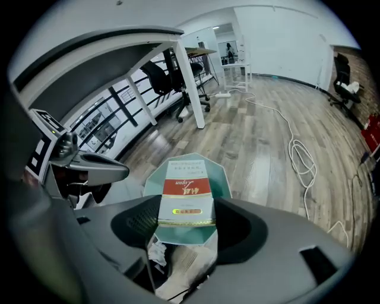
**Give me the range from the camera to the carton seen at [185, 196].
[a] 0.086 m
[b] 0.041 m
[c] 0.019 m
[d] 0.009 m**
a

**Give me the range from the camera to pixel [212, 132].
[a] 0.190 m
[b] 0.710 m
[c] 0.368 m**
b

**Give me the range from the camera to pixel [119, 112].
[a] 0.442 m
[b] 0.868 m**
b

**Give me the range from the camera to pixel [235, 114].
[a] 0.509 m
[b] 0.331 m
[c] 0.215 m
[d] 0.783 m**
d

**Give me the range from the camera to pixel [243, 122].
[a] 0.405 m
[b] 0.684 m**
b

